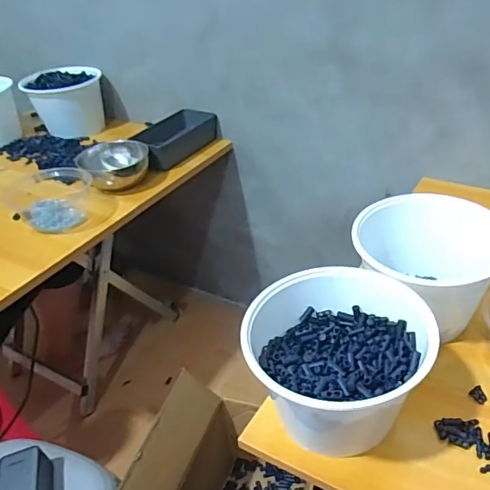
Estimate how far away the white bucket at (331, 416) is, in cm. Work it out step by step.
Edge pixels: (240, 348), (439, 348)
Actual size ≈ 19.3 cm
Size in the image = 439 - 240 = 199 px
Focal length ≈ 470 px
Distance from the camera = focal length · actual size / size in the image = 470 · 19.3 / 199 = 45.6 cm
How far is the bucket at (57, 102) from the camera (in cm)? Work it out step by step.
Edge pixels: (18, 87), (101, 87)
Actual size ≈ 18.5 cm
Size in the image = 101 - 18 = 83 px
Distance from the camera = focal length · actual size / size in the image = 470 · 18.5 / 83 = 104.8 cm
